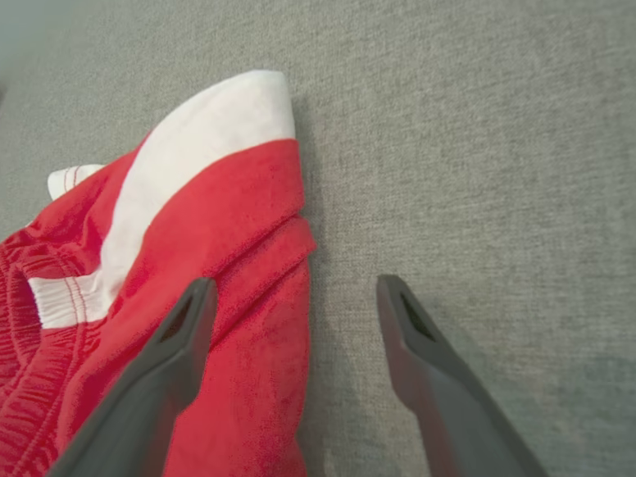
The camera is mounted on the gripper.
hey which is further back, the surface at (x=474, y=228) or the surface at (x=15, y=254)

surface at (x=15, y=254)

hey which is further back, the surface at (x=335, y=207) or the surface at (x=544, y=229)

surface at (x=335, y=207)

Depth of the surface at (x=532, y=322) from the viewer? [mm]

106

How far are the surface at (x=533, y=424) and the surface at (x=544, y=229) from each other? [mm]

49

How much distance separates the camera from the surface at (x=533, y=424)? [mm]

101

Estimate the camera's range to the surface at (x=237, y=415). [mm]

109

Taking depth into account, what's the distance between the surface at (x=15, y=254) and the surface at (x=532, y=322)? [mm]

198

